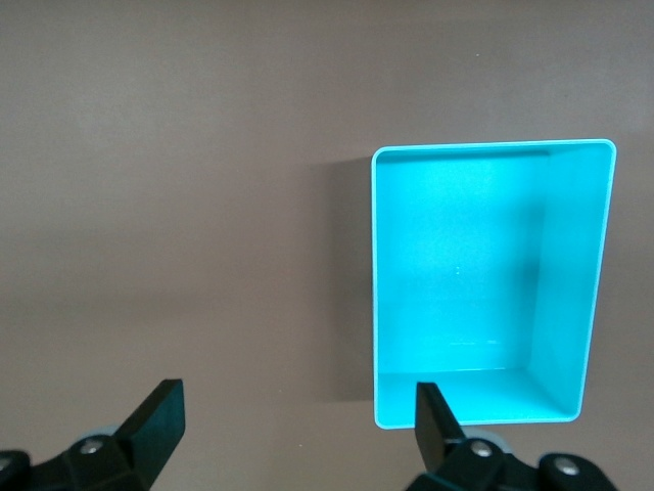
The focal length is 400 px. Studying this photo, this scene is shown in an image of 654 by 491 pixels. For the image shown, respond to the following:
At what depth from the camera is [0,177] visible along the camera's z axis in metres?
0.49

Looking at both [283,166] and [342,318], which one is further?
[342,318]

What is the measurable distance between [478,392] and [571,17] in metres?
0.46

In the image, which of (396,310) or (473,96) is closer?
(473,96)

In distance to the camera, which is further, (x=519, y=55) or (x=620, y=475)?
(x=620, y=475)

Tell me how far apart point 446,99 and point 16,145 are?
528mm

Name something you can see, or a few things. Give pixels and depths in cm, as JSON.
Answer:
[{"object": "bin", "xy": [460, 266], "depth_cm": 51.6}]

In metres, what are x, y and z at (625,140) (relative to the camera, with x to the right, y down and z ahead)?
(0.365, -0.131, 0.482)

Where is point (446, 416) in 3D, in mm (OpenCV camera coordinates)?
(36, 52, 121)

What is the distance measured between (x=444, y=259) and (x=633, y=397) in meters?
0.35

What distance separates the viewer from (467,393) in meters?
0.50

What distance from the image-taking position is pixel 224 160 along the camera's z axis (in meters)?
0.49

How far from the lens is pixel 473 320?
0.53 meters

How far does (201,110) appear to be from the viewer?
18.68 inches

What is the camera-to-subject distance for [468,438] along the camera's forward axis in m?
0.11

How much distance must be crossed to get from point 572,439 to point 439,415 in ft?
1.98

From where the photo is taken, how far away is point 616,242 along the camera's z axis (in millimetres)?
511

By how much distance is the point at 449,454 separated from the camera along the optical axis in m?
0.11
